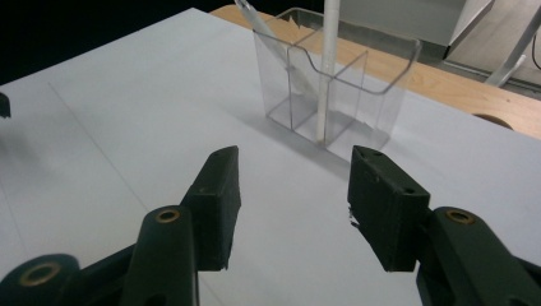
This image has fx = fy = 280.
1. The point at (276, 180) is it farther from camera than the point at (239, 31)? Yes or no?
no
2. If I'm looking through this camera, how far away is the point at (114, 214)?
9.7 inches
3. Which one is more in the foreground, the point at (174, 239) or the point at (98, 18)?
the point at (174, 239)
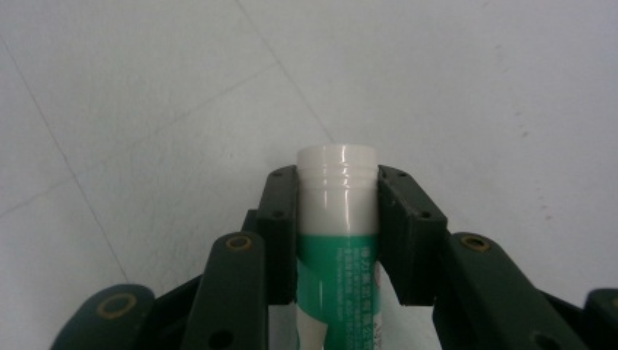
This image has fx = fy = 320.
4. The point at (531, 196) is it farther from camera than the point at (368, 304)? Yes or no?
yes
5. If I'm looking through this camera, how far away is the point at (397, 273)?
3.0 inches
